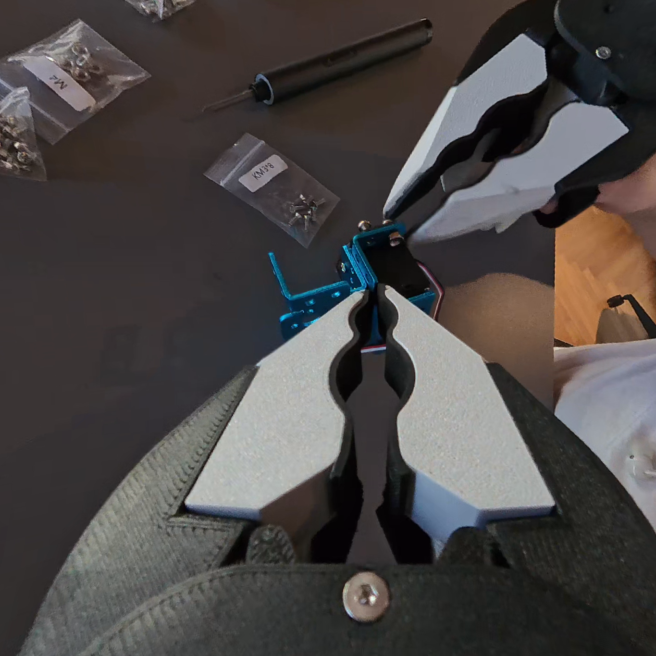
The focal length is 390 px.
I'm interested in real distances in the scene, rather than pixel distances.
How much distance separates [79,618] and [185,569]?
13 millimetres

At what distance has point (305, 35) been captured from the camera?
25.6 cm

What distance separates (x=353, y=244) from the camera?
15.6cm

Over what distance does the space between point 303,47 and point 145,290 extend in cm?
18.8

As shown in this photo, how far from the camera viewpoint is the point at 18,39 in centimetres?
20.0

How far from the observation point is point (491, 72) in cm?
16.2

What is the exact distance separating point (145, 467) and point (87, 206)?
0.156m

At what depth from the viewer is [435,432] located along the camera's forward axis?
75mm

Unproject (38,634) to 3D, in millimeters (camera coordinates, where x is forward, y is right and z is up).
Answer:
(57, -37, -40)

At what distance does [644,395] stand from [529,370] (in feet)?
0.212

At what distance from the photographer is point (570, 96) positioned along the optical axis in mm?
169

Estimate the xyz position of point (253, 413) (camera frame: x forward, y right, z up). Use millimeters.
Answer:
(86, -15, -18)

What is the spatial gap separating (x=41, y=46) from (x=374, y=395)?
23.1 cm

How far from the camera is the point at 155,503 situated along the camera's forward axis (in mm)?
70

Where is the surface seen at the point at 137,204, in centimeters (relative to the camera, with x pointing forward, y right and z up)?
(19.7, -8.7, 5.9)

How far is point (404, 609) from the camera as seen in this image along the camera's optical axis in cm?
4.8

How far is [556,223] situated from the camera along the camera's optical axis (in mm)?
219
